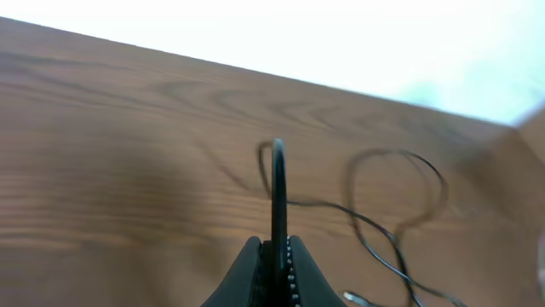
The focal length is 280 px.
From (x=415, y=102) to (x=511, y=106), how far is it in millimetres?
361

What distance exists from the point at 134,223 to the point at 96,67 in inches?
10.38

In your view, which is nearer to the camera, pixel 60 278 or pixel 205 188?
pixel 60 278

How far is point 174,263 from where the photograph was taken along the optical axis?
0.30 metres

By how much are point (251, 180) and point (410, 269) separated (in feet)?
0.92

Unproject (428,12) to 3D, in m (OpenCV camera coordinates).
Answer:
(0.296, -0.272, 0.527)

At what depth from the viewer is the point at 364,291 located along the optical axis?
37.1 cm

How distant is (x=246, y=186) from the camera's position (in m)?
0.40

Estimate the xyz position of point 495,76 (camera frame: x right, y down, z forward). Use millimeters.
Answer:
(571, -201, 709)

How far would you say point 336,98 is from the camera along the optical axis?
62.1 cm

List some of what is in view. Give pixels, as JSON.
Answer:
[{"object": "black cable", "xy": [320, 204]}]

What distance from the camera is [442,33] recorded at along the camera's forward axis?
573mm

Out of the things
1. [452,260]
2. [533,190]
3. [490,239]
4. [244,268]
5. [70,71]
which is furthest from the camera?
[533,190]

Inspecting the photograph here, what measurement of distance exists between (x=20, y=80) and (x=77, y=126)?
4.02 inches

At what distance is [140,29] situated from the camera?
18.02 inches

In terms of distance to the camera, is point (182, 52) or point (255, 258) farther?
point (182, 52)

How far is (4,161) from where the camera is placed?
301 millimetres

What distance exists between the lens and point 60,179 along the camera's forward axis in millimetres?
311
